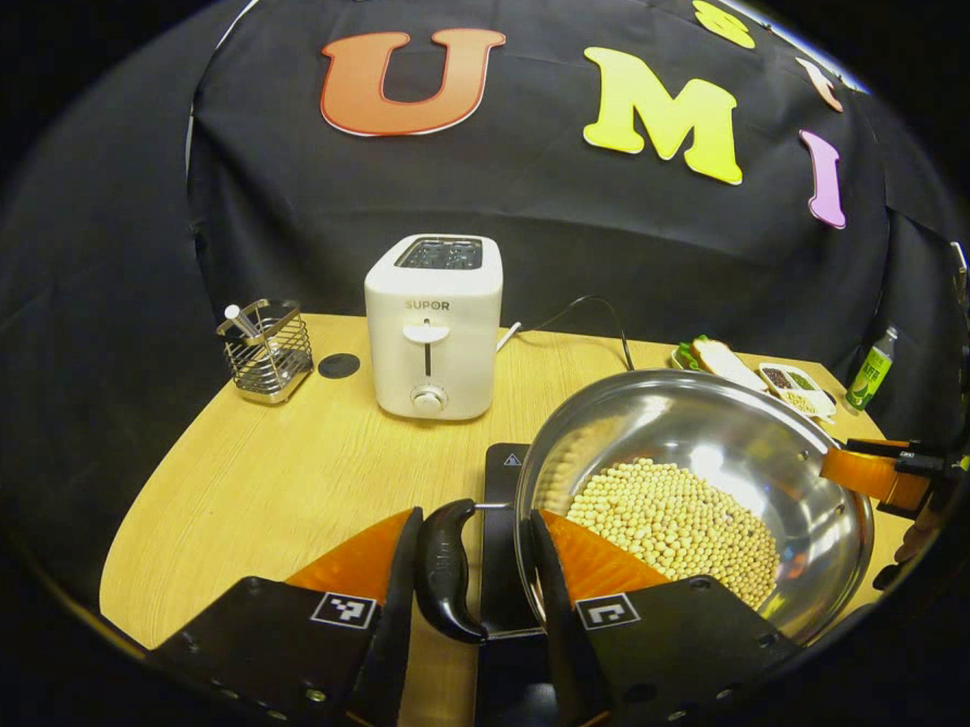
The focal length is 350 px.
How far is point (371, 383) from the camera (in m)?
0.379
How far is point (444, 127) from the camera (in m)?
0.412
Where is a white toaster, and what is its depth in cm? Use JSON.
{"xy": [433, 283], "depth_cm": 25.5}
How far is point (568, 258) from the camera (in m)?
0.539
